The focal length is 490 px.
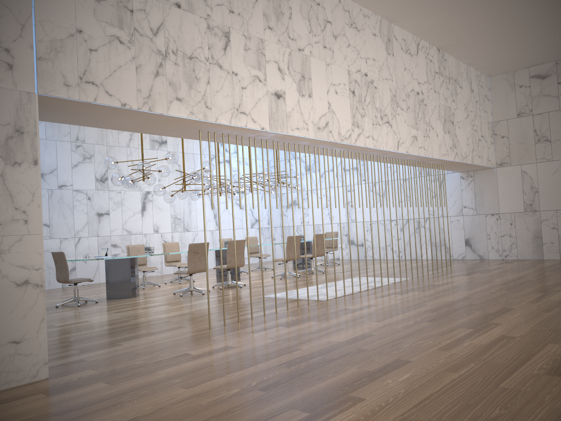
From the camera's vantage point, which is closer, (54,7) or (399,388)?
(399,388)

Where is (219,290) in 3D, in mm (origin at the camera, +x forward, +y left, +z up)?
(9800, 1221, -1619)

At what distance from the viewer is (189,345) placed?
517 centimetres

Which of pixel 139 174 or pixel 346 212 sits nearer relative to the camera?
pixel 139 174

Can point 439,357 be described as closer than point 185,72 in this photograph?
Yes

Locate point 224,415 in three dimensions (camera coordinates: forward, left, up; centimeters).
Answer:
(312, 36, -132)

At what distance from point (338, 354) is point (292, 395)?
1115 mm

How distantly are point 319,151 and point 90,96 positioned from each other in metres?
4.65

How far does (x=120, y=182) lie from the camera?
9.68 m

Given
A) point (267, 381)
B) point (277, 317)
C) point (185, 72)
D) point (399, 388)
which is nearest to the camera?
point (399, 388)

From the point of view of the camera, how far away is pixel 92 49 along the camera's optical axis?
473cm

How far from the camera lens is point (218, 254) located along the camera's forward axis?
11515 millimetres

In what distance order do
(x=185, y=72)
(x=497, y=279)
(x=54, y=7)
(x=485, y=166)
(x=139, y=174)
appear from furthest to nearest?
1. (x=139, y=174)
2. (x=485, y=166)
3. (x=497, y=279)
4. (x=185, y=72)
5. (x=54, y=7)

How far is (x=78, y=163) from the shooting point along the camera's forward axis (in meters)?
12.8

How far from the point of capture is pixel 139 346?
5.22m

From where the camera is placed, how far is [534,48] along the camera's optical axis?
11.2 metres

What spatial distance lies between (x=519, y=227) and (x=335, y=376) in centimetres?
1083

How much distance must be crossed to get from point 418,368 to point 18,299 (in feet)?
11.0

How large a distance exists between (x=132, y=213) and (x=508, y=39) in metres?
10.5

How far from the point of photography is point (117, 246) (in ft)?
44.2

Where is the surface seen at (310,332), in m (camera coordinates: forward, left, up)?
(5.45, -0.33, -1.37)

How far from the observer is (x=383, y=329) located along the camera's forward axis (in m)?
5.37

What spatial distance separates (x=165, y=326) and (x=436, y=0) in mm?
7024
